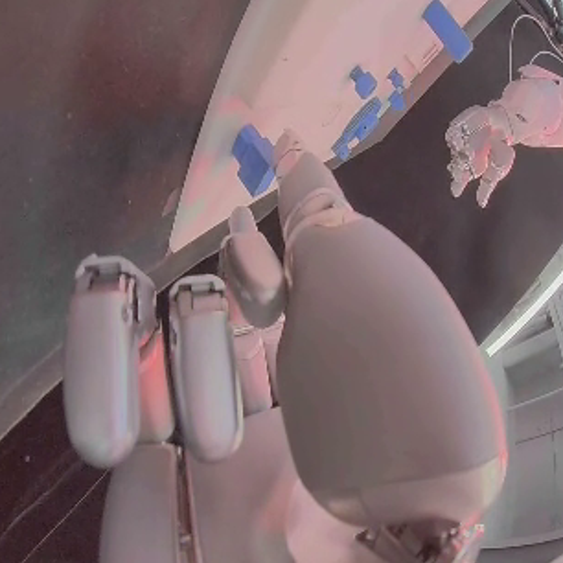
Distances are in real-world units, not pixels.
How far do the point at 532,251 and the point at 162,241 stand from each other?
1.587 metres

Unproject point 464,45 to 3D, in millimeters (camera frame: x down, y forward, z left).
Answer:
(-121, 100, -114)

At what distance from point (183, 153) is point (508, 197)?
1.414 meters

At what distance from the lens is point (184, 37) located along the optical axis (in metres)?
0.060

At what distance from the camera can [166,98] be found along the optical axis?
7.5cm

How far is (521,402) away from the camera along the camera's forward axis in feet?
5.789

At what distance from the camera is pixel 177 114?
8.6cm

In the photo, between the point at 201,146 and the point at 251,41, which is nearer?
the point at 251,41

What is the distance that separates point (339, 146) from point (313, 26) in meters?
0.234

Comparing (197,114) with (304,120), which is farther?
(304,120)

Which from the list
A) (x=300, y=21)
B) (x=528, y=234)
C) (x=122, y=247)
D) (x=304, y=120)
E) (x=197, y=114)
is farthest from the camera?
(x=528, y=234)

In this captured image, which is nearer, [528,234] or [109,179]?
[109,179]

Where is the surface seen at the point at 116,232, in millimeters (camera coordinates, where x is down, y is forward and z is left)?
(-18, 111, 85)

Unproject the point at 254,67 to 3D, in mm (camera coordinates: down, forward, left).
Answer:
(-66, 81, 12)

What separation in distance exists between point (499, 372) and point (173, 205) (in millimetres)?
3055

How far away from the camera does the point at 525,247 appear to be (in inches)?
35.19

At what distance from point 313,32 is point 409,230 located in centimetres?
116.7

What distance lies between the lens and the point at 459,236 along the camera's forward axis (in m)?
1.012

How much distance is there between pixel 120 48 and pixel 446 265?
135.3 cm

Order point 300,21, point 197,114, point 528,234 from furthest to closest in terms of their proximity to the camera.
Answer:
point 528,234 → point 197,114 → point 300,21

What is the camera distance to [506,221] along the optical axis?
899 millimetres

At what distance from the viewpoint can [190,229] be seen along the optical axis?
0.583 ft

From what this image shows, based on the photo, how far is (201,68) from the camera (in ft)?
0.249
